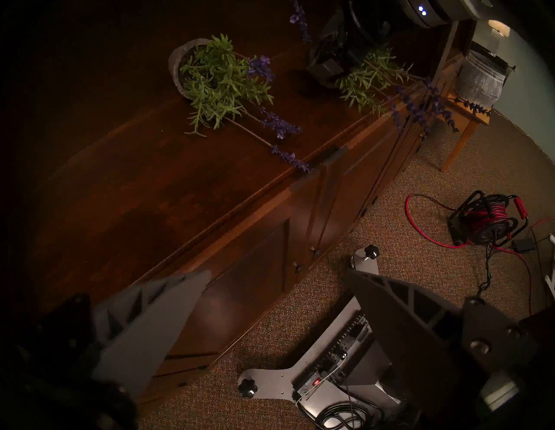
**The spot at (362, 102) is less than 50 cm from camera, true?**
yes

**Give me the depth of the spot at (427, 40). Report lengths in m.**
about 0.367 m

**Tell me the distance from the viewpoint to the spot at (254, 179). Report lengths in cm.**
about 25.3 cm

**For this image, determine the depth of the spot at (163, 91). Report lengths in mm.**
about 340 mm

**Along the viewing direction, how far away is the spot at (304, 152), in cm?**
about 27.9 cm

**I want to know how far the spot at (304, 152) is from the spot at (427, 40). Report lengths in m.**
about 0.436 m

